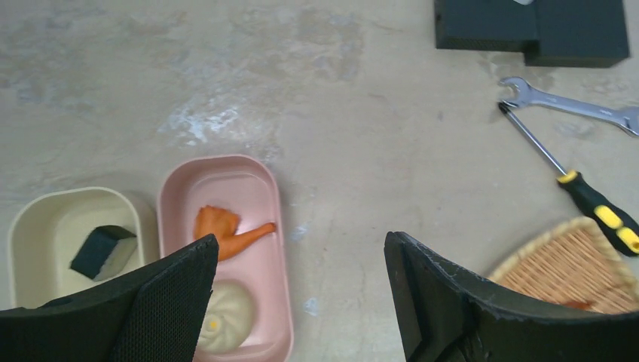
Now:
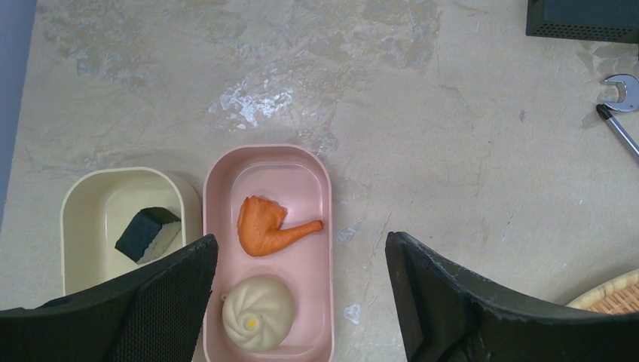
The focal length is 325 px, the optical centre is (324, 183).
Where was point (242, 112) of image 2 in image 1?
[191, 130]
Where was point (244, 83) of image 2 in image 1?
[191, 103]
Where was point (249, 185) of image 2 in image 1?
[203, 197]
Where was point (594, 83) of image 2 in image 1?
[494, 85]
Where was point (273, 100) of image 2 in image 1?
[219, 117]
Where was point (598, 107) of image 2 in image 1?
[499, 104]
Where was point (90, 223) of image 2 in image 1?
[40, 249]
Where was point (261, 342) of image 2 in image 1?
[224, 342]
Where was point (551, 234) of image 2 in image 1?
[475, 215]
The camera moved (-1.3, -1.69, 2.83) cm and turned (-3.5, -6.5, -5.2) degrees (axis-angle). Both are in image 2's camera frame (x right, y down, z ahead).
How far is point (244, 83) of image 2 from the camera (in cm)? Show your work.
In image 1: (191, 103)
Lens distortion: small
With the camera's turn undone = (191, 103) rotated by (3.5, 6.5, 5.2) degrees = (239, 75)
Shift in y = 75 - 83 = -8 px, too small to triangulate
Depth ≈ 30.3 cm
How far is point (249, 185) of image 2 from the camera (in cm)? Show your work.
In image 1: (203, 197)
Lens distortion: small
With the camera's turn undone = (203, 197) rotated by (3.5, 6.5, 5.2) degrees = (244, 168)
Shift in y = 168 - 185 = -17 px
Pixels from centre = 168 - 183 = -15 px
Depth = (focal length · move down - pixels from centre · move ahead) / shift = (325 · (-1.69) - (-15) · 2.83) / (-17) = (-549.25 - (-42.45)) / (-17) = -506.8 / (-17) = 29.8 cm
